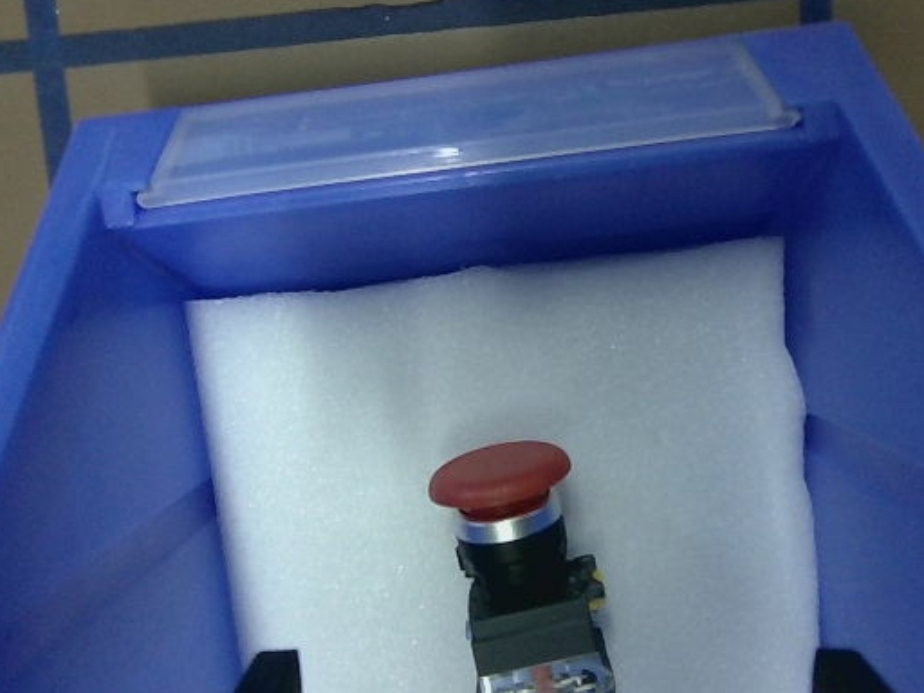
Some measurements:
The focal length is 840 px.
If the blue bin at (x=80, y=650) slid sideways at a constant speed, which way, right or left, would get it out of the photo sooner?
Options: right | left
left

Would the blue bin at (x=80, y=650) be on the right or left hand side of a person looking over the camera's shoulder?
Options: left | right
left

